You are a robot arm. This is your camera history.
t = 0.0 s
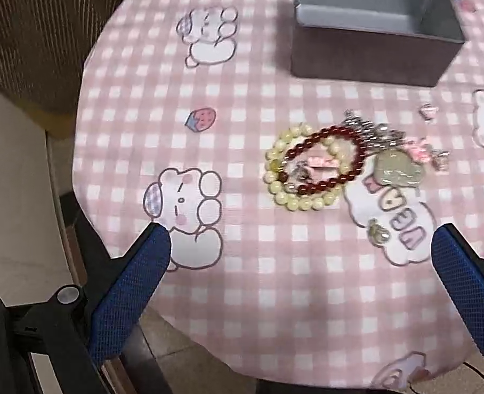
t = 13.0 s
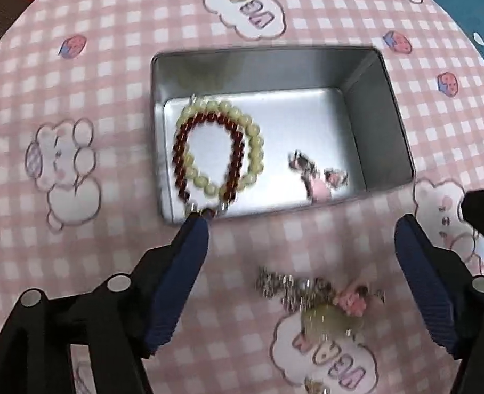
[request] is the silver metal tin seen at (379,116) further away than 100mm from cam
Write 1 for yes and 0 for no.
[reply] 1
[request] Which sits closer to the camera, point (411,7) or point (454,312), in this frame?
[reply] point (454,312)
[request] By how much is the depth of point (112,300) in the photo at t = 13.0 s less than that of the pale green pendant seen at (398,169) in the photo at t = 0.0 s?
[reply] 156mm
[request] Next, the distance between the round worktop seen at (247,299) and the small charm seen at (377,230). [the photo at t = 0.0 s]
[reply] 107mm
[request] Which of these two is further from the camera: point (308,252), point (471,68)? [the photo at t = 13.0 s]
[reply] point (471,68)
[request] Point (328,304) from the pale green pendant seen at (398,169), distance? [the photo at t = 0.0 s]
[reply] 118mm
